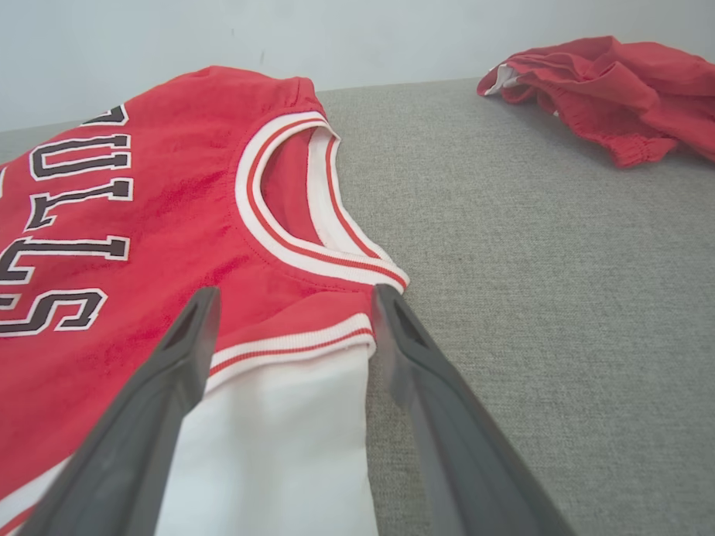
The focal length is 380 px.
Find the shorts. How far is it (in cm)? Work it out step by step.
Pixel: (649, 103)
Edge pixels: (636, 164), (653, 43)
Size in pixels = √((653 - 636)² + (164 - 43)²) = 122 px
True size ≈ 7.0 cm
Depth = focal length · true size / size in pixels = 380 · 7.0 / 122 = 21.8 cm
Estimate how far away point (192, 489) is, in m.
0.132
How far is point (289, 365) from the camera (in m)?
0.134
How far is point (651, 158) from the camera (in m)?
0.218
